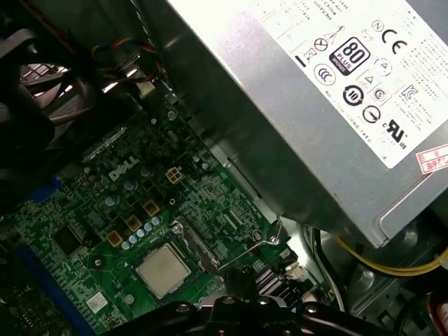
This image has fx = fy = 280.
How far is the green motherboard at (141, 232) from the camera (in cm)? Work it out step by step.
Actual size ~ 16.0 cm
Endpoints: (65, 293), (223, 167)
Apparent size = sqrt((223 - 65)**2 + (293 - 167)**2) = 202 px
Depth = focal length * actual size / apparent size = 280 * 16.0 / 202 = 22.2 cm
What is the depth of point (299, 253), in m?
0.231
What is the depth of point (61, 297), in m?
0.209
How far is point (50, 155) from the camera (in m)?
0.165
